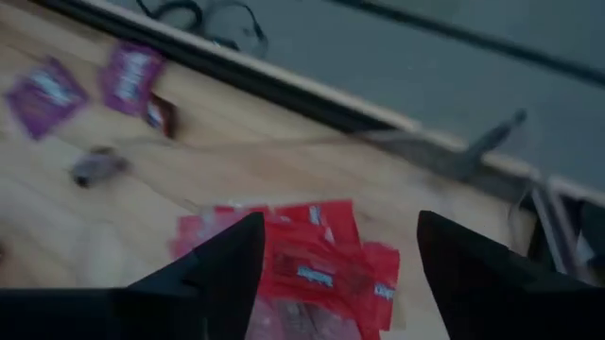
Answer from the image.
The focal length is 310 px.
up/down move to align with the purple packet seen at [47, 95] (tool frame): Up: 16 mm
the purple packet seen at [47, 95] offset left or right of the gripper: Left: 297 mm
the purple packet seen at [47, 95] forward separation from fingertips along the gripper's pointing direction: 250 mm
